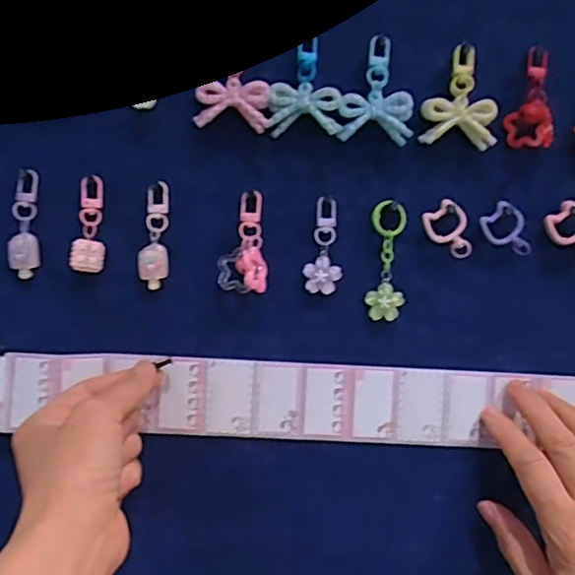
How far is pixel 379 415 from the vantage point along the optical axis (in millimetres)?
404

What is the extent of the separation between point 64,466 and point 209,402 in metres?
0.117

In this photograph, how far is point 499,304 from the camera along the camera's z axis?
16.04 inches

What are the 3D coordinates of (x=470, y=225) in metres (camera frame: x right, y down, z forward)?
(0.121, -0.041, 0.394)

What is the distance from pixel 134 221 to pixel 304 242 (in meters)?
0.112

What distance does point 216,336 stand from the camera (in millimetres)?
396

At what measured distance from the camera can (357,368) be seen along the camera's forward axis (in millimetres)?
403

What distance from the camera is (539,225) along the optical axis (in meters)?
0.393

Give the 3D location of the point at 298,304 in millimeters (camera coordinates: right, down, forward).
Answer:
(8, 12, 399)

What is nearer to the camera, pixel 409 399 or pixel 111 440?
pixel 111 440

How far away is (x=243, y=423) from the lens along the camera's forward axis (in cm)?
39.9

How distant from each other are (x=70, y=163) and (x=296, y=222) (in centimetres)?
15.0

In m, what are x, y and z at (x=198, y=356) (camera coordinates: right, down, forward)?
(-0.059, 0.046, 0.397)

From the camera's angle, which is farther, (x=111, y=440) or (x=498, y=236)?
(x=498, y=236)

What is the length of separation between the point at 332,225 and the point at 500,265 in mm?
118

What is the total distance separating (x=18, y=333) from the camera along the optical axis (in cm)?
39.0

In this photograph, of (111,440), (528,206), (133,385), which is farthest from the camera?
(528,206)

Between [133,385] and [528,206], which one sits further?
[528,206]

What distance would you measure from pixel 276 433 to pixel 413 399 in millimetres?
96

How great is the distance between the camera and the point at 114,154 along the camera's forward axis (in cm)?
38.1

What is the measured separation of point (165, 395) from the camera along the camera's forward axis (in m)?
0.397

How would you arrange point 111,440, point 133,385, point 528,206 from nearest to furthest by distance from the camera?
point 111,440 < point 133,385 < point 528,206

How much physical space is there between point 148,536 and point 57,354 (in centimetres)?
13.6
